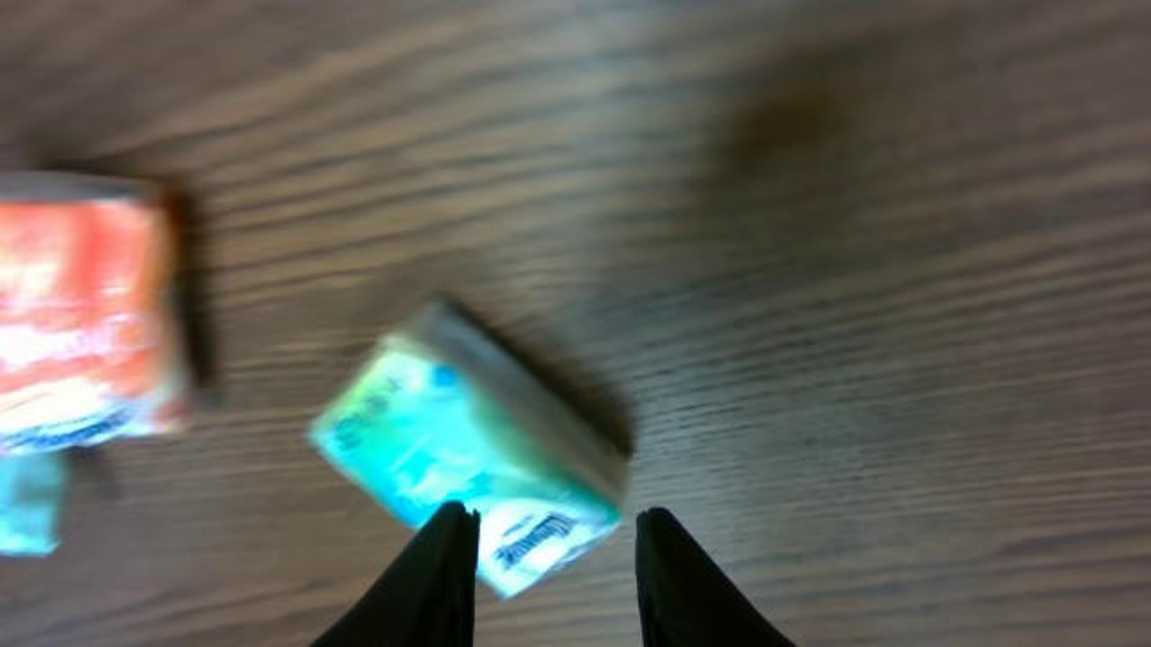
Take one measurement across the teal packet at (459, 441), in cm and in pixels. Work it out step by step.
Actual size ≈ 7.2 cm
Opposite edges: (365, 364), (589, 549)
Apparent size = sqrt((589 - 365)^2 + (549 - 364)^2) = 291 px
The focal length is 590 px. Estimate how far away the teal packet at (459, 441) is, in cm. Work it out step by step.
Depth = focal length * actual size / apparent size = 590 * 7.2 / 291 = 14.6 cm
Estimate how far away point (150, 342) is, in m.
0.152
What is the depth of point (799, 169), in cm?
12.5
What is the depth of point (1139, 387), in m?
0.130
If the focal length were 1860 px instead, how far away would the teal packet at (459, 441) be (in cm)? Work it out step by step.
Depth = focal length * actual size / apparent size = 1860 * 7.2 / 291 = 46.0 cm
